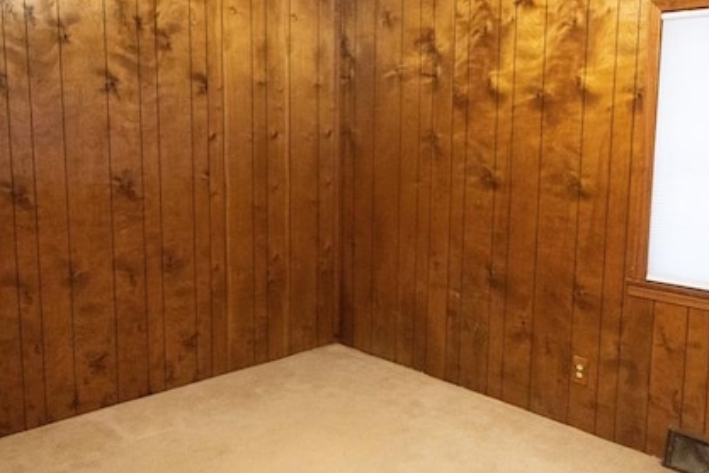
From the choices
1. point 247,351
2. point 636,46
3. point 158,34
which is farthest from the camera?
point 247,351

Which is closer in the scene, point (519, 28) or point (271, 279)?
point (519, 28)

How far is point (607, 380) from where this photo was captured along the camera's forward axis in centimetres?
326

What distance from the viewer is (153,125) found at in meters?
3.58

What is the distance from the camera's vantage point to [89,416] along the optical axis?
351cm

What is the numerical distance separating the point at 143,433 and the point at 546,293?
6.82ft

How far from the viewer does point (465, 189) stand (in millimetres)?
3731

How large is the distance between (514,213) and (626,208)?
1.94ft

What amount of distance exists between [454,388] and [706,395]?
134cm

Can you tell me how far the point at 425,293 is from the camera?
13.3 ft

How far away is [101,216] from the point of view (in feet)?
11.3

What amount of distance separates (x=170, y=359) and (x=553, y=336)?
2.05 m

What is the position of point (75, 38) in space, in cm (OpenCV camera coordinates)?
(-134, -95, 324)

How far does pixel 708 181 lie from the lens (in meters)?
2.84

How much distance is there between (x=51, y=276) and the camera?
3.33 m

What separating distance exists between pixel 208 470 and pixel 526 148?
211cm

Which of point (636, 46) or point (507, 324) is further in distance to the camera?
point (507, 324)

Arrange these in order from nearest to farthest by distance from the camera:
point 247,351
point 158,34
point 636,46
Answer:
point 636,46 → point 158,34 → point 247,351

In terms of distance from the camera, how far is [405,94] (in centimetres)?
397

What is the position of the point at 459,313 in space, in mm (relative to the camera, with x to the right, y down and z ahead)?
(591, 430, 3866)

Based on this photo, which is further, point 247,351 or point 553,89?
point 247,351

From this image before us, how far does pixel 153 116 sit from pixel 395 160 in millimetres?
1411

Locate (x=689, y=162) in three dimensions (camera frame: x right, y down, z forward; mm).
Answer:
(1409, -313, 2877)
